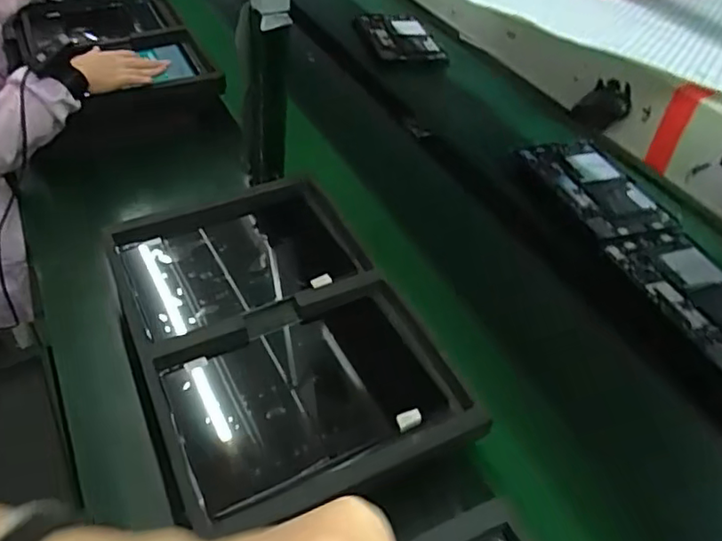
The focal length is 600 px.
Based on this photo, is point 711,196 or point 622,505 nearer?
point 711,196

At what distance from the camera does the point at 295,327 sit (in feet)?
2.244

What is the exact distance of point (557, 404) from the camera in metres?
0.798

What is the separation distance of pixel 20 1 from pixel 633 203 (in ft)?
4.137

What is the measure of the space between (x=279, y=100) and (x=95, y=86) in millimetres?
308

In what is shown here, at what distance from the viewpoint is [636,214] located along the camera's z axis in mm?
1043

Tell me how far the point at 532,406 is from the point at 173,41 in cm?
92.6

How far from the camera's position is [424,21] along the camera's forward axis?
1.521m

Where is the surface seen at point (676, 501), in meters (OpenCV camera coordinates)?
(0.348, 0.257, 0.702)

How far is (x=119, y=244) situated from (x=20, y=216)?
459mm

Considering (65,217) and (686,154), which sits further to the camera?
(65,217)

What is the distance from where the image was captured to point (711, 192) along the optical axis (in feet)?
1.153

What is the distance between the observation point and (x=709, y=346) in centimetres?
84.2

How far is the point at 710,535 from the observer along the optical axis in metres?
0.680

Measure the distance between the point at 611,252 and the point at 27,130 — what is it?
92.4 centimetres

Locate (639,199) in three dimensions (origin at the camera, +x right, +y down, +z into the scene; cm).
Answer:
(47.9, -12.4, 107.3)

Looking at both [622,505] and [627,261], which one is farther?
[627,261]

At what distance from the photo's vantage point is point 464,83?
57.35 inches

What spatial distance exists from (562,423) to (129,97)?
825mm

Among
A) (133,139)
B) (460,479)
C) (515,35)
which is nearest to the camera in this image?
(515,35)

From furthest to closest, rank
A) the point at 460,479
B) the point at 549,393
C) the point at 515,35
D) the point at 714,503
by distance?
the point at 549,393 > the point at 714,503 > the point at 460,479 > the point at 515,35

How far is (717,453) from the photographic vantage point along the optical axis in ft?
2.337

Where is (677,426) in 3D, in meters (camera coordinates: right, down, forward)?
(0.365, 0.181, 0.729)
